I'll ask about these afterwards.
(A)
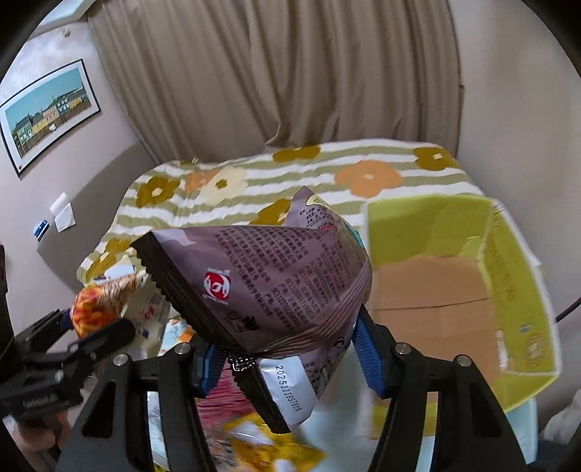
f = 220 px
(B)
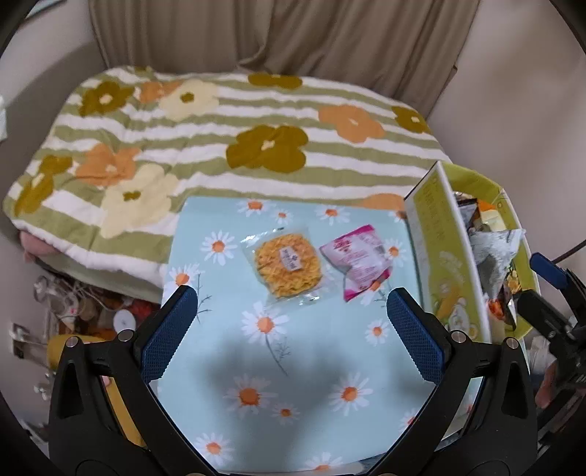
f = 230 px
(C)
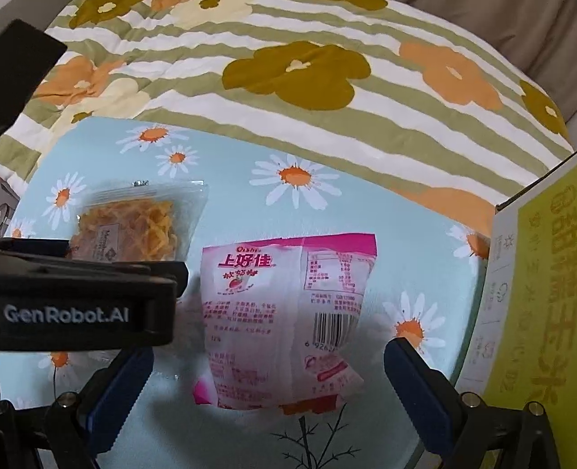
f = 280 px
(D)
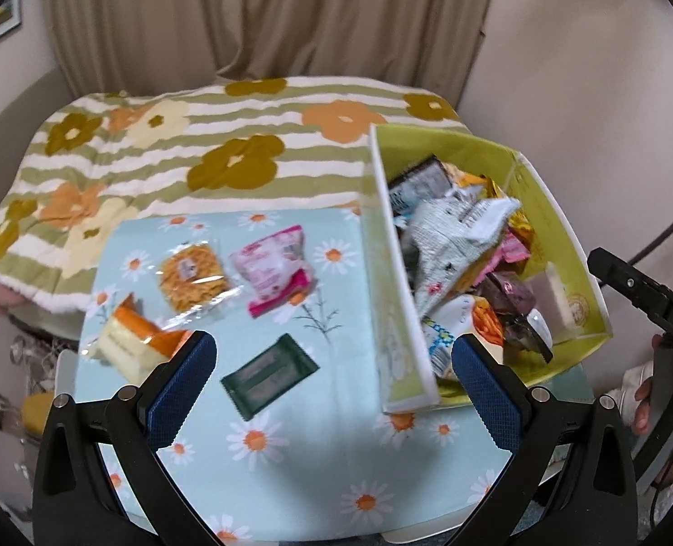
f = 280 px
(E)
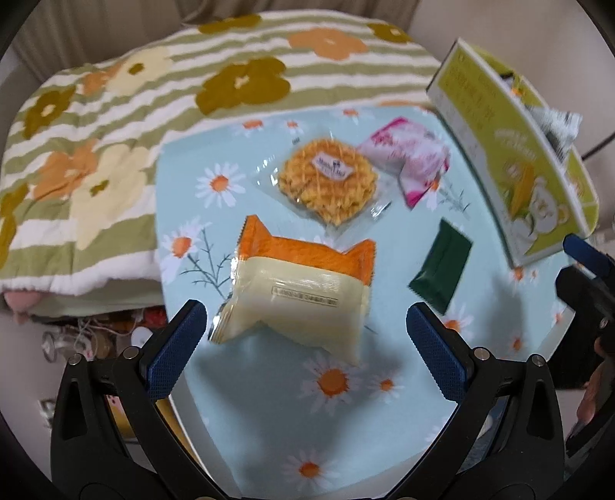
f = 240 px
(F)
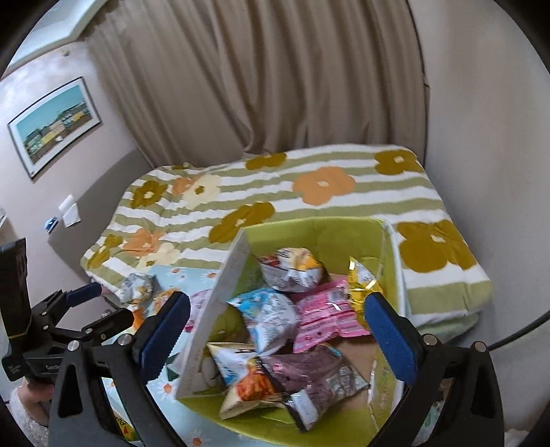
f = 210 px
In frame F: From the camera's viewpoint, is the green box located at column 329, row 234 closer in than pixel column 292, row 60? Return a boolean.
true
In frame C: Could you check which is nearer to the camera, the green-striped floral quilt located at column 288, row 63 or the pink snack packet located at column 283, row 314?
the pink snack packet
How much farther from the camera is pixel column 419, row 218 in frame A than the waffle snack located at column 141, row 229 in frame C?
7.0 inches
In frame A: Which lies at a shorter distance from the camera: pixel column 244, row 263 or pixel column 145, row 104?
pixel column 244, row 263
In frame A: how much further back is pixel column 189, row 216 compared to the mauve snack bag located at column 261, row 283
36.8 inches
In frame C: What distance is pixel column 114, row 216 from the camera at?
5.8 inches
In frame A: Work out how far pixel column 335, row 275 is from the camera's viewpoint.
3.9 inches
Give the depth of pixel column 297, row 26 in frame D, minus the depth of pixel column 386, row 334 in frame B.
23.0 inches
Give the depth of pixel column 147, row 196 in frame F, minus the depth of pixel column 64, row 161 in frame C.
41.9 inches
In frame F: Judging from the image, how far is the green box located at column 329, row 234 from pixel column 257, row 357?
8.7 inches
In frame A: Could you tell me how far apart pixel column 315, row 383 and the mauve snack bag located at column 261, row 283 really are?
2.3 inches
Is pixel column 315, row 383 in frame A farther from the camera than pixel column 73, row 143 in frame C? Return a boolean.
false
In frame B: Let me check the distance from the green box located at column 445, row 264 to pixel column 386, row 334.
5.3 inches
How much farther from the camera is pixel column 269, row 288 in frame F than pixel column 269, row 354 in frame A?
9.9 inches
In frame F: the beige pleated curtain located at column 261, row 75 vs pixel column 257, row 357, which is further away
the beige pleated curtain located at column 261, row 75
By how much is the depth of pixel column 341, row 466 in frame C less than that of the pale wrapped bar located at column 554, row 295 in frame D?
5.7 inches
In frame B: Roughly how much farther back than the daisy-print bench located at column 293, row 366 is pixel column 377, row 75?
34.0 inches
